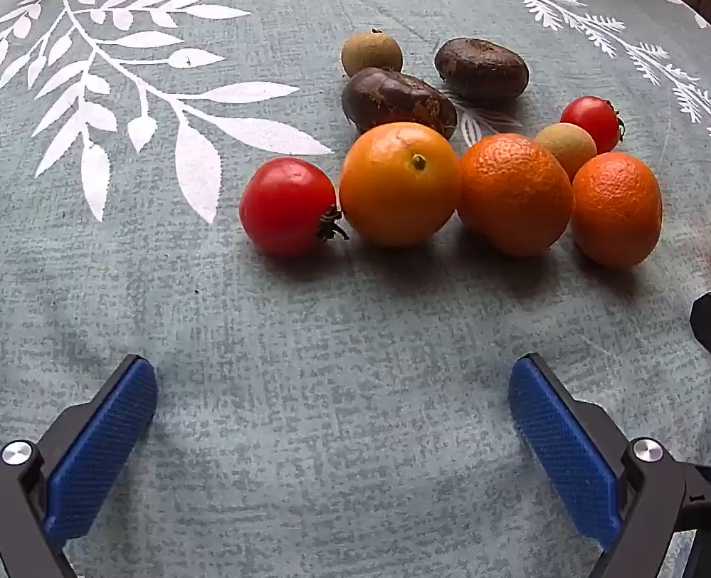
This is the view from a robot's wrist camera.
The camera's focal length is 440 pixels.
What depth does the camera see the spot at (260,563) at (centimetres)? ~9.3cm
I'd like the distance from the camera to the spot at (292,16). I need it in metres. ~0.207m
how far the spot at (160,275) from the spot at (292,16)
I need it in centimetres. ~16.9cm
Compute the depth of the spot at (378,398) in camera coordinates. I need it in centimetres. ~11.3cm
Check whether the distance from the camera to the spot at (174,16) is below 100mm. No
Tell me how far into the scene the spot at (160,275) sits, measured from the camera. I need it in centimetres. ~12.8cm
